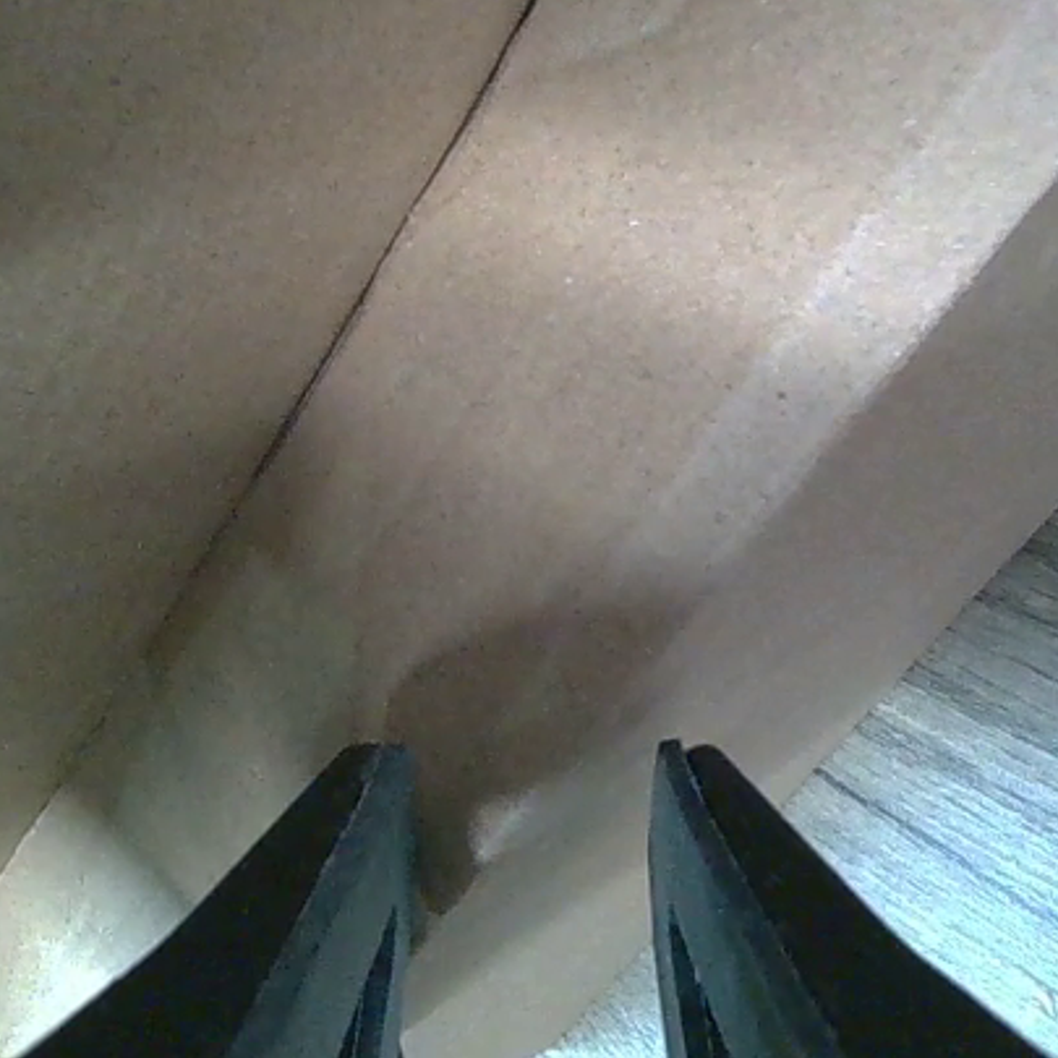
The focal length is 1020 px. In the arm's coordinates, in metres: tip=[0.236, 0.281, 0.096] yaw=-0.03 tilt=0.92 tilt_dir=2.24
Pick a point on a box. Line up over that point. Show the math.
Box: at (500, 293)
Where the gripper would land: (531, 804)
Gap right in the image: about 0.006 m, ignoring height (the point only appears left of the landing spot because of the viewpoint)
Gap up in the image: about 0.045 m
Image right, in the arm's axes = (cos(yaw), sin(yaw)) = (cos(-0.03), sin(-0.03)) = (1.000, -0.030)
Image up, in the arm's axes = (-sin(yaw), cos(yaw)) = (0.030, 1.000)
Move = gap right * image right + gap up * image up = 0.006 * (1.000, -0.030) + 0.045 * (0.030, 1.000) = (0.007, 0.045) m
Target = tip + move = (0.236, 0.281) + (0.007, 0.045) = (0.243, 0.326) m
Length of the move = sqrt(0.007^2 + 0.045^2) = 0.046 m
Lined up before moving (within 0.02 m)? 0.046 >= 0.02, so no
